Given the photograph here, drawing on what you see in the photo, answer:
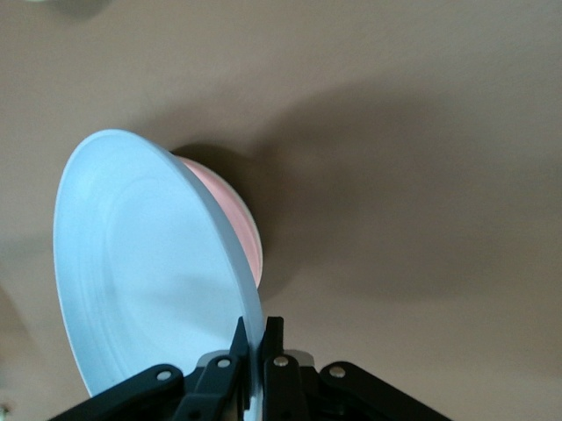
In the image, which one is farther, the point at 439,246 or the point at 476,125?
the point at 439,246

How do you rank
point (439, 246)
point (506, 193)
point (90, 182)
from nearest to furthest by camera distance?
1. point (90, 182)
2. point (506, 193)
3. point (439, 246)

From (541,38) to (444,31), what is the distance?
59 mm

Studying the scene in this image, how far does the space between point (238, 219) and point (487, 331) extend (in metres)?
0.251

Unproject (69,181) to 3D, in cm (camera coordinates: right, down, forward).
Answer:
(-13.2, -1.8, 20.8)

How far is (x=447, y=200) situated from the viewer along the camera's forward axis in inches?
10.98

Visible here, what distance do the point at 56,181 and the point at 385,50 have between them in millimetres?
432

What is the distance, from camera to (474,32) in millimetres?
232

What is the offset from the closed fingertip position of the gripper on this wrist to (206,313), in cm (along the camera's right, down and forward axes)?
(-3.5, 0.1, 3.9)

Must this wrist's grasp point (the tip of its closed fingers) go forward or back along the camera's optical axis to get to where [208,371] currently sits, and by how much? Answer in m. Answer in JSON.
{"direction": "back", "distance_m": 0.051}

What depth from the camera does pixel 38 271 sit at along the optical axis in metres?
0.546

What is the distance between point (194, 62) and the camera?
0.315 metres

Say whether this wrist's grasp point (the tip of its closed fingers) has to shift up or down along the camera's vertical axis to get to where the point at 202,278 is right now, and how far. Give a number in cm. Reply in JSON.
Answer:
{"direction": "up", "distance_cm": 2.1}

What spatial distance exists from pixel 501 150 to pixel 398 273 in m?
0.136

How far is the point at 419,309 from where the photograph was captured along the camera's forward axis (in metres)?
0.325

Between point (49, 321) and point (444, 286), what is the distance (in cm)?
63.8

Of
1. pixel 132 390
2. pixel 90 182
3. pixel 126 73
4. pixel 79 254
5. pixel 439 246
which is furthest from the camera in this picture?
pixel 126 73

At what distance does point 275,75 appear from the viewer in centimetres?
29.3

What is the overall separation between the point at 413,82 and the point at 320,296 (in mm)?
223

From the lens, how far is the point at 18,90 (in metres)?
0.411

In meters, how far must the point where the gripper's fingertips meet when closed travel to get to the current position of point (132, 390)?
0.072

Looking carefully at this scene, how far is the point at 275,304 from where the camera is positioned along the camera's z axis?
0.387 meters

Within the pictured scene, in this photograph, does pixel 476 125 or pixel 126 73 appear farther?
pixel 126 73

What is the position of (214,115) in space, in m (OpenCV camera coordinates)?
(-0.066, -0.093, 0.327)

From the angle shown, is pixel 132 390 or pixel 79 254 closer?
pixel 132 390

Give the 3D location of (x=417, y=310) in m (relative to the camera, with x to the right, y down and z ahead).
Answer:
(0.130, 0.096, 0.326)

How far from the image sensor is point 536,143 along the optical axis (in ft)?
0.795
